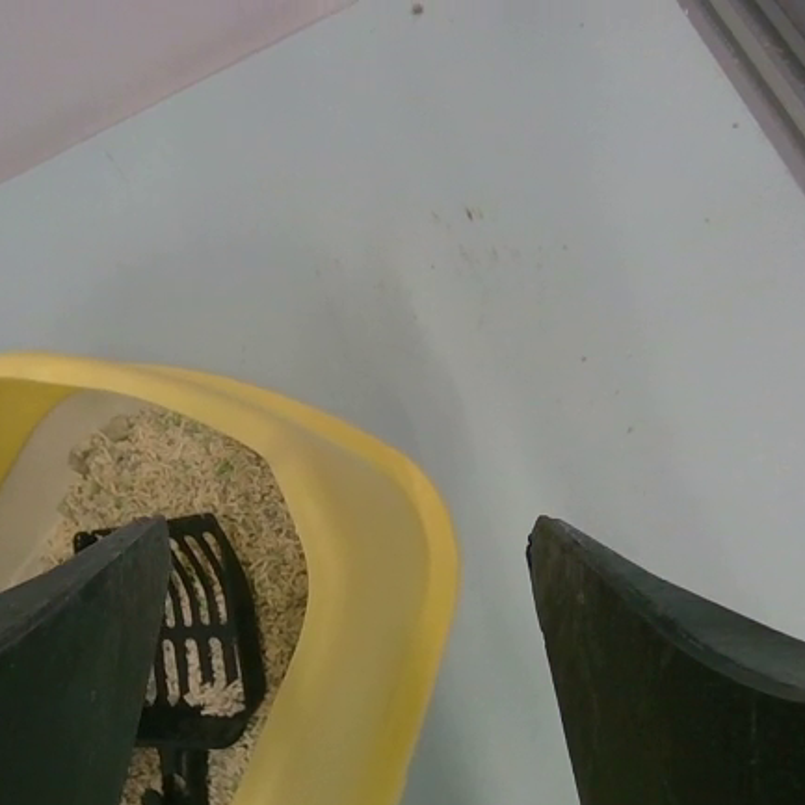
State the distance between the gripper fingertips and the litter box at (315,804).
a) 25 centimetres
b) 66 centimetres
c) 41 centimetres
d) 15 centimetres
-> d) 15 centimetres
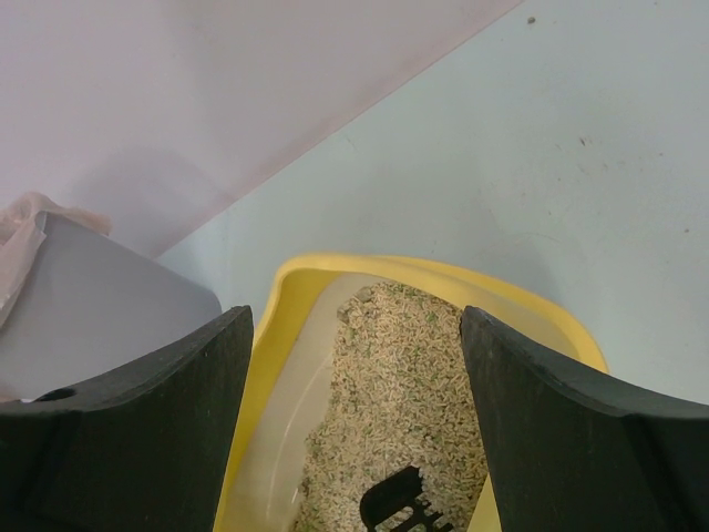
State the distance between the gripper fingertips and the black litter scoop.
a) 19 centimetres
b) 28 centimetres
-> b) 28 centimetres
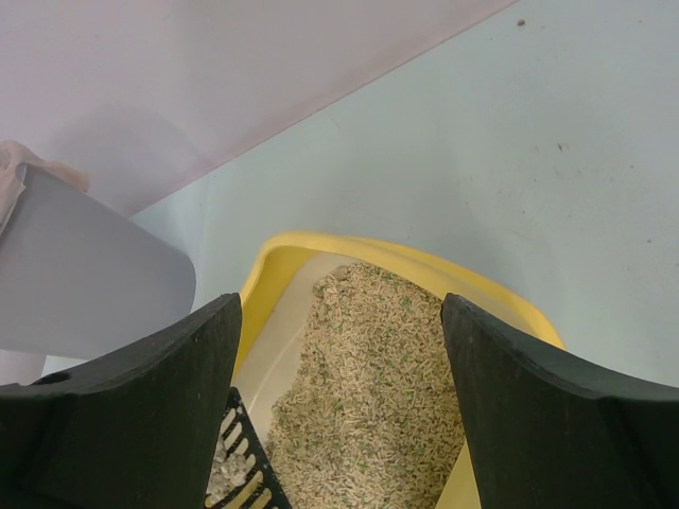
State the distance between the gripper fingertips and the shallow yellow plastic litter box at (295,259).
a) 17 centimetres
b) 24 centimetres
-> b) 24 centimetres
